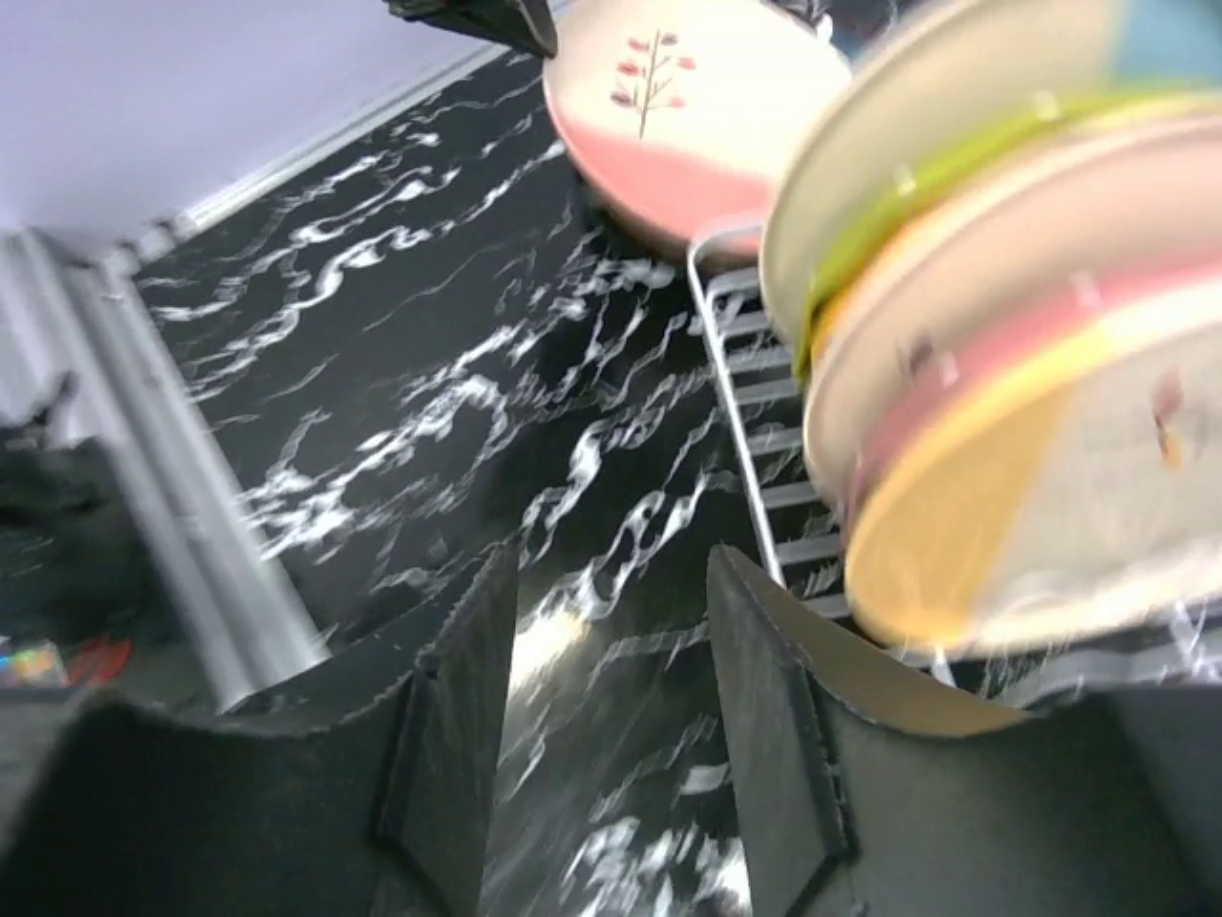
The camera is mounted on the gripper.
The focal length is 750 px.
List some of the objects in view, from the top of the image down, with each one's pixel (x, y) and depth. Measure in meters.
- colorful plate: [948, 71], 0.273 m
- colorful plate: [1129, 111], 0.225 m
- colorful plate: [686, 117], 0.443 m
- colorful plate: [932, 180], 0.254 m
- colorful plate: [1152, 191], 0.229 m
- colorful plate: [940, 381], 0.241 m
- colorful plate: [1066, 490], 0.257 m
- white wire dish rack: [797, 535], 0.386 m

